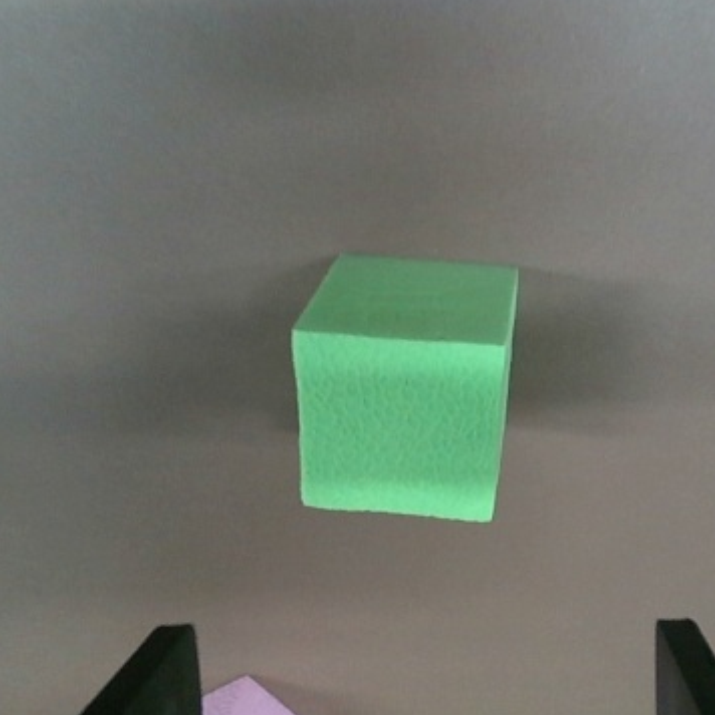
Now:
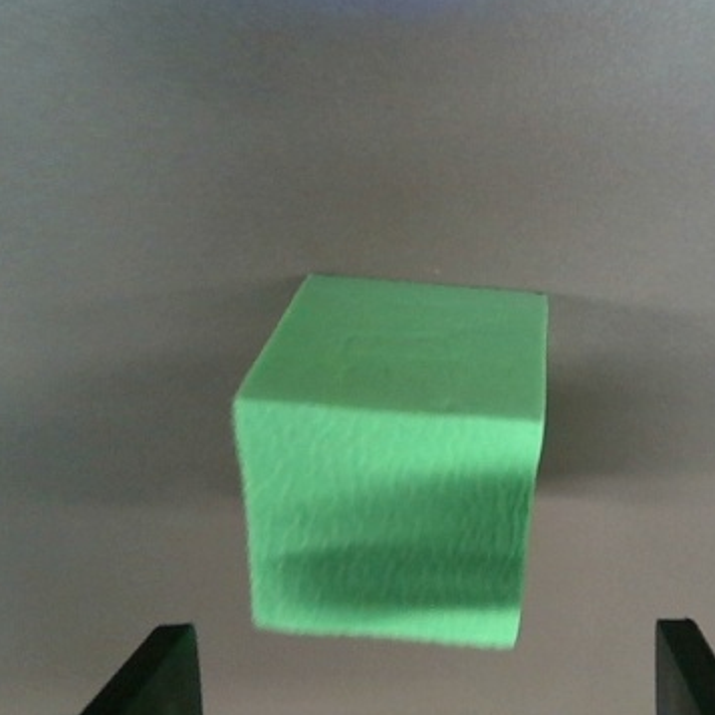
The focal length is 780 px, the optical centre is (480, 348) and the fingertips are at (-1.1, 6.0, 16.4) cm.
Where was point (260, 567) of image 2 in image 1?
[307, 457]
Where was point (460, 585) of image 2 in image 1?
[450, 467]
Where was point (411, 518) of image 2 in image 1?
[414, 417]
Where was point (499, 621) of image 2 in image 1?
[480, 498]
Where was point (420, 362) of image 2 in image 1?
[421, 310]
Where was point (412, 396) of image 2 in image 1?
[415, 330]
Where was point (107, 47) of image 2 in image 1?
[168, 75]
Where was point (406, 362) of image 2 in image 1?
[411, 310]
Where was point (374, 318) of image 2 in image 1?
[389, 282]
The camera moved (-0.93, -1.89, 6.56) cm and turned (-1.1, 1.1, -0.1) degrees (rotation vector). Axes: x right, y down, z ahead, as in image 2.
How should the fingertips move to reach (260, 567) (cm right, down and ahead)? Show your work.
Match in image 1: (307, 457)
Lens distortion: small
Without the rotation = (307, 457) rotated by (1.1, -1.1, 0.1) degrees = (291, 442)
Disparity in y = 442 - 567 = -125 px
Pixels from centre = 442 - 348 = 94 px
Depth = (focal length * move down - pixels from centre * move ahead) / disparity = (780 * (-1.89) - 94 * 6.56) / (-125) = (-1474.2 - 616.64) / (-125) = -2090.84 / (-125) = 16.7 cm
Right of the camera = (x - centre x) * depth / focal length = (260 - 480) * 16.7 / 780 = -4.7 cm
Down from the camera = (y - centre y) * depth / focal length = (567 - 348) * 16.7 / 780 = 4.7 cm
From the fingertips = (right, down, depth) - fingertips = (-4.7, 4.7, 16.7) - (-1.1, 6.0, 16.4) = (-3.6, -1.3, 0.3) cm
Between the fingers? maybe
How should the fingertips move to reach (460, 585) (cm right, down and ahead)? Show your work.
Match in image 1: (450, 467)
Lens distortion: small
Without the rotation = (450, 467) rotated by (1.1, -1.1, 0.1) degrees = (435, 452)
Disparity in y = 452 - 585 = -133 px
Pixels from centre = 452 - 348 = 104 px
Depth = (focal length * move down - pixels from centre * move ahead) / disparity = (780 * (-1.89) - 104 * 6.56) / (-133) = (-1474.2 - 682.24) / (-133) = -2156.44 / (-133) = 16.2 cm
Right of the camera = (x - centre x) * depth / focal length = (460 - 480) * 16.2 / 780 = -0.4 cm
Down from the camera = (y - centre y) * depth / focal length = (585 - 348) * 16.2 / 780 = 4.9 cm
From the fingertips = (right, down, depth) - fingertips = (-0.4, 4.9, 16.2) - (-1.1, 6.0, 16.4) = (0.7, -1.1, -0.2) cm
Between the fingers? maybe
